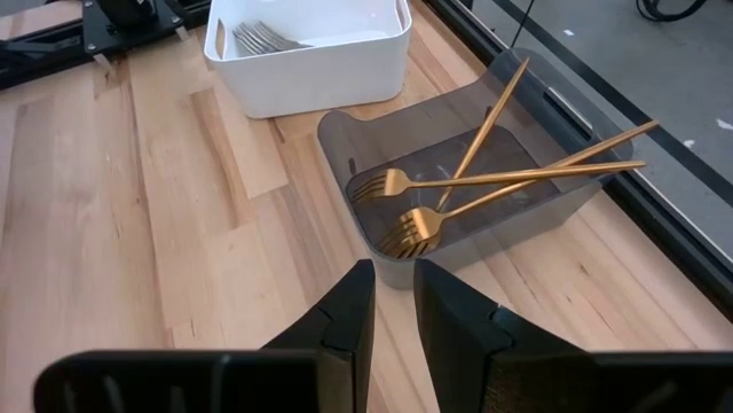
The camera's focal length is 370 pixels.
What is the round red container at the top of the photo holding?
The container at the top is not round and red but white and roughly rectangular, and it holds silver forks.

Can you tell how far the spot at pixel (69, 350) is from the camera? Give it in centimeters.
29 centimetres

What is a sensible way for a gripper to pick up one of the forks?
Grip it by the handle.

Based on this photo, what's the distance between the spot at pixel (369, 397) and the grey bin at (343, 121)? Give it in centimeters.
21 centimetres

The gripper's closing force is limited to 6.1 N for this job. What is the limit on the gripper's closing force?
The gripper's closing force is limited to 6.1 N.

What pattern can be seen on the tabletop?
It has wood grain in joined strips of lighter and darker tones.

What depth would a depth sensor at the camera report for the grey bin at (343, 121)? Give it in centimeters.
30 centimetres

